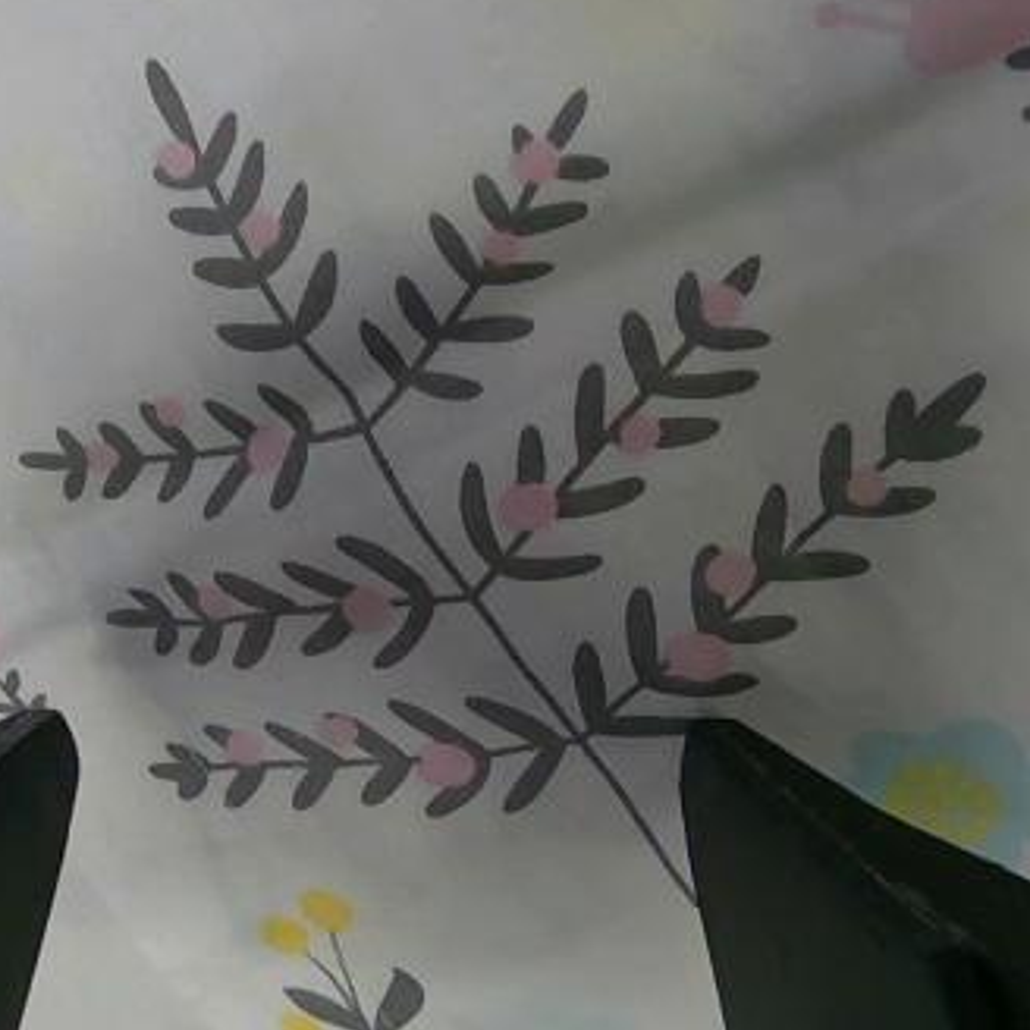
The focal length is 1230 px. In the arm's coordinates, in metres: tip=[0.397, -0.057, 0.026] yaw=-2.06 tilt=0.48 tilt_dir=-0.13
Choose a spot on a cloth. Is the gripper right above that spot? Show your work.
Cloth: at (409, 315)
Where the gripper would land: (385, 715)
Offset right in the picture ≈ 0.004 m
Offset up in the picture ≈ 0.051 m
Picture right, in the arm's axes = (cos(yaw), sin(yaw)) = (cos(-2.06), sin(-2.06)) = (-0.470, -0.883)
Picture up, in the arm's axes = (-sin(yaw), cos(yaw)) = (0.883, -0.470)
Move = offset right × picture right + offset up × picture up = 0.004 × (-0.470, -0.883) + 0.051 × (0.883, -0.470) = (0.043, -0.028) m
Goal = tip + move = (0.397, -0.057) + (0.043, -0.028) = (0.440, -0.085) m
Length of the move = √(0.043² + (-0.028)²) = 0.051 m
Lined up (within 0.02 m)? 0.051 ≥ 0.02, so no
